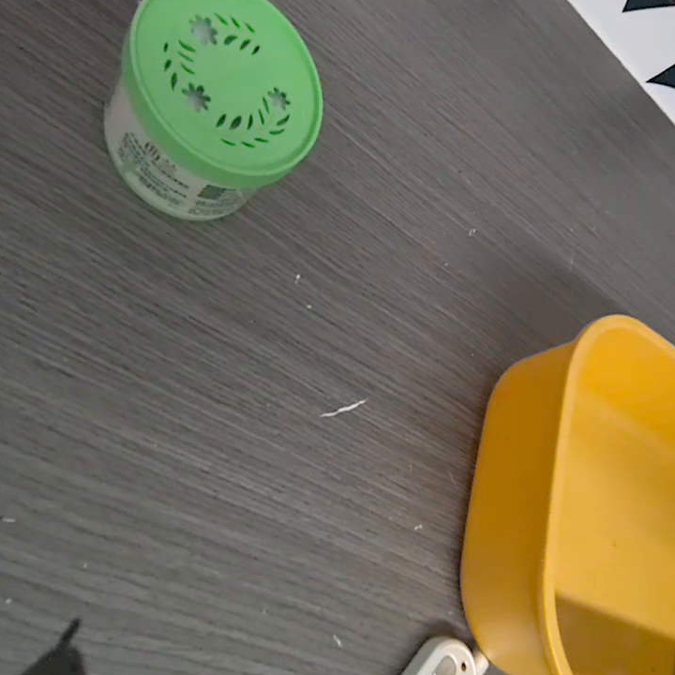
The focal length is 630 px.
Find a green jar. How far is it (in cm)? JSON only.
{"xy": [214, 112], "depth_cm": 20.9}
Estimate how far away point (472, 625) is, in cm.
27.3
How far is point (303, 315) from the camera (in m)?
0.272
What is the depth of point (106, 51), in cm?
24.4
